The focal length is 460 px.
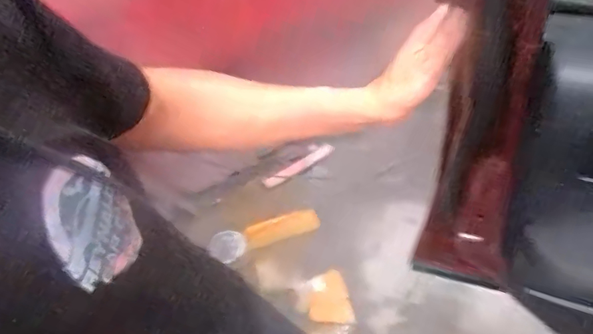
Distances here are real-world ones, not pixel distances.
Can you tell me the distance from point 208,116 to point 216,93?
0.03 meters

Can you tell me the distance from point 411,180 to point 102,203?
1.28 metres

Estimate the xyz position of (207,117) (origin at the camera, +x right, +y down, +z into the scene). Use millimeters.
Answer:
(-93, -52, 480)

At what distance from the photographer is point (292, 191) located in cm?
154.1

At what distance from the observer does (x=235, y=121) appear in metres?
0.48

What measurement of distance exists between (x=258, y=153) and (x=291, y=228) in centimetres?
27.5

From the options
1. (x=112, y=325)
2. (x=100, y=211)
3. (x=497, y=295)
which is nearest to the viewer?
(x=100, y=211)

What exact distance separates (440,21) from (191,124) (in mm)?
269

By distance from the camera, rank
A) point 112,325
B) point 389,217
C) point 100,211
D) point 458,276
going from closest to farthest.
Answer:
1. point 100,211
2. point 112,325
3. point 458,276
4. point 389,217

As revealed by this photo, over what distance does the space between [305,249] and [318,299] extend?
0.543 ft

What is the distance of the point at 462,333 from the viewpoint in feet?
4.28

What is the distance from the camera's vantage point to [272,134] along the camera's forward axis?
486 mm

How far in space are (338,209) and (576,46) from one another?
46.59 inches

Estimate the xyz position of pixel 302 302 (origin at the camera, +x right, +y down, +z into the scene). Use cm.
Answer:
(1.9, 39.8, 135.3)

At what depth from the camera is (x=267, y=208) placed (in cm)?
151.8

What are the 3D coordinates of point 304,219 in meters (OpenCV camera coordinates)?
(0.027, 0.170, 1.501)

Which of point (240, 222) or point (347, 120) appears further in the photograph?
point (240, 222)

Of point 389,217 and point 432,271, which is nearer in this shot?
point 432,271

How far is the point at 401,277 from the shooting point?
1382mm

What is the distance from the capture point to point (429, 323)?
1.32 m

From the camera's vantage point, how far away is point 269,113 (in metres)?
0.49

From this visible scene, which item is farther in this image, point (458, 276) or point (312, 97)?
point (458, 276)

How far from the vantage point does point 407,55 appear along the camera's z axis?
45.3cm
